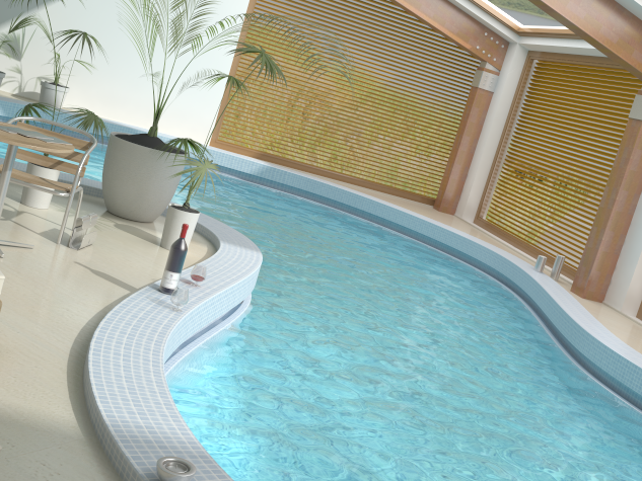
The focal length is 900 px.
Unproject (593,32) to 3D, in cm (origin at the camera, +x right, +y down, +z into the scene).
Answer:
(303, -231, 978)

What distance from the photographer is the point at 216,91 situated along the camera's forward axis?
14298mm

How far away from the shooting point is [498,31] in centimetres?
1453

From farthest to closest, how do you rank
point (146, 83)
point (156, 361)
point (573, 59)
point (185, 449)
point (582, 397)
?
1. point (146, 83)
2. point (573, 59)
3. point (582, 397)
4. point (156, 361)
5. point (185, 449)

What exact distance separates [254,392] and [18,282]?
147 centimetres

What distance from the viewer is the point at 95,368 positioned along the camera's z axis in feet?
13.3

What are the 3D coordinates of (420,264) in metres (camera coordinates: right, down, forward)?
(1.23, 0.30, 11.11)

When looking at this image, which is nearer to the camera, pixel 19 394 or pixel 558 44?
pixel 19 394

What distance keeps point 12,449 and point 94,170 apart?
26.0ft

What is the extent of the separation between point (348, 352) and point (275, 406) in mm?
1505

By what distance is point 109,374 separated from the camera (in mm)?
4025

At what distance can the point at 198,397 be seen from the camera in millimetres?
4957

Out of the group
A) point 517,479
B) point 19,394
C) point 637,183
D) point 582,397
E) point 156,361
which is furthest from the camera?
point 637,183

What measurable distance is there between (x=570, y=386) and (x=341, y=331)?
202 centimetres

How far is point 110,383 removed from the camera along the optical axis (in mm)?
3930

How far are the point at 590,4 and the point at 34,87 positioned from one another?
8299mm

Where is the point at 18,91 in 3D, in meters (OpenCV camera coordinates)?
(-4.52, -2.24, 13.67)

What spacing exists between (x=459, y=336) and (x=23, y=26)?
8.17 m

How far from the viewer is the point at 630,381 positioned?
7.42 metres

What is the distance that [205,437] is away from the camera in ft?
14.7

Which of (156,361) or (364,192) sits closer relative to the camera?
(156,361)

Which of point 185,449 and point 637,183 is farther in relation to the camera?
point 637,183

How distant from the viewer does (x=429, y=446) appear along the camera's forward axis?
17.1 feet
